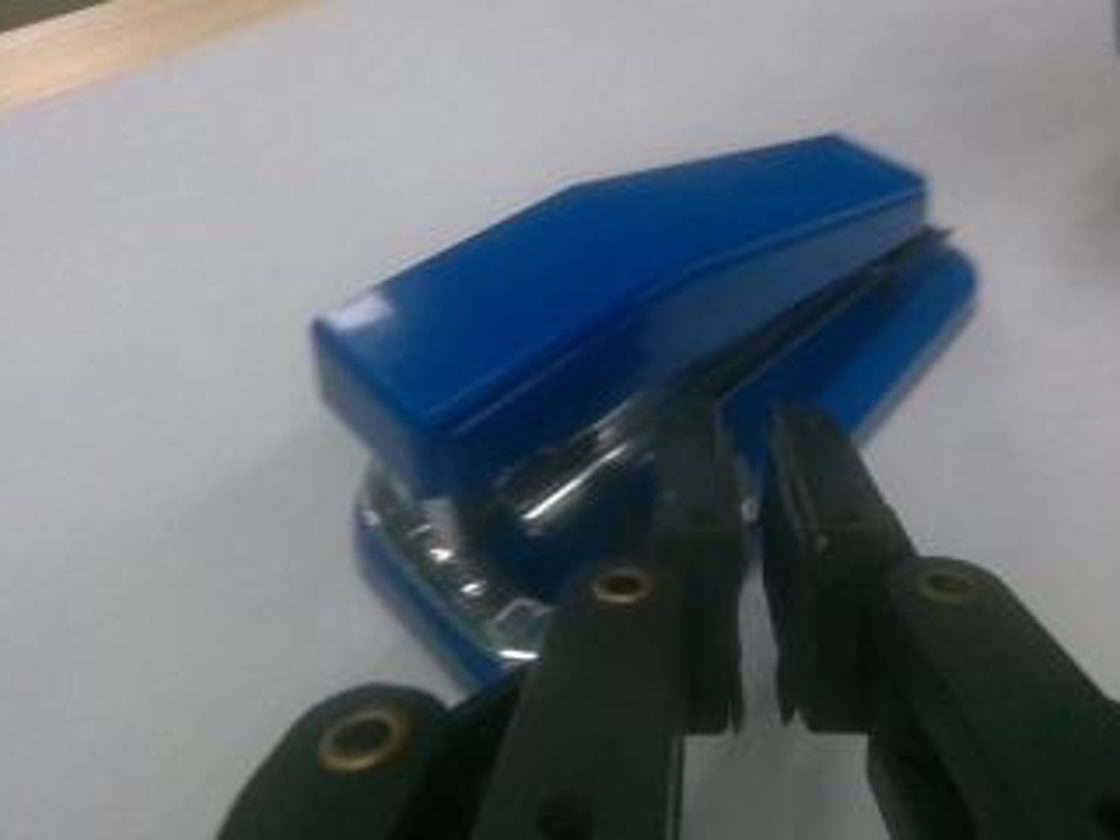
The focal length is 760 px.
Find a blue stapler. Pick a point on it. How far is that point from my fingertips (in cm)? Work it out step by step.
Where the fingertips would meet: pixel (733, 471), depth ≈ 11.4 cm
Blue stapler: pixel (743, 278), depth ≈ 10.9 cm
Forward = object depth - fingertip depth = 10.9 - 11.4 = -0.5 cm
Right of the fingertips ≈ 0.1 cm
Down from the fingertips ≈ -2.8 cm
Total distance = sqrt(forward^2 + right^2 + down^2) = sqrt((-0.5)^2 + 0.1^2 + (-2.8)^2) = 2.8 cm
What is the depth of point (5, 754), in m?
0.109
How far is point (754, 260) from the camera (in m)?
0.109
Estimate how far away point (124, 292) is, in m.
0.166
